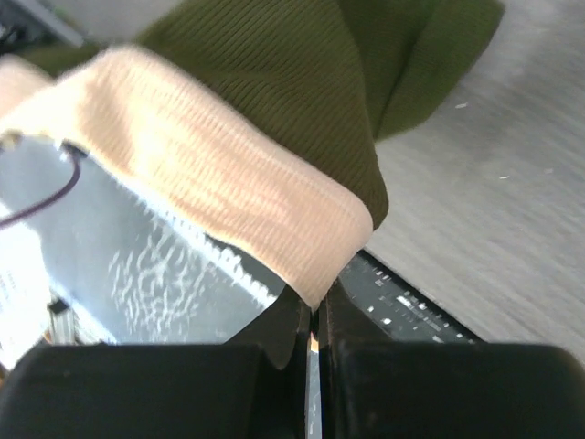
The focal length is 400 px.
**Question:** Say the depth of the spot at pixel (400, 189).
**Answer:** Approximately 26.8 cm.

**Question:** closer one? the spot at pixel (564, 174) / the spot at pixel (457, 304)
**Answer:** The spot at pixel (564, 174).

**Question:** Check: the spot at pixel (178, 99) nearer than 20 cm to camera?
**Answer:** Yes.

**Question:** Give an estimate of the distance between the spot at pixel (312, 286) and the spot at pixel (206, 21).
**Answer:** Approximately 9.4 cm.

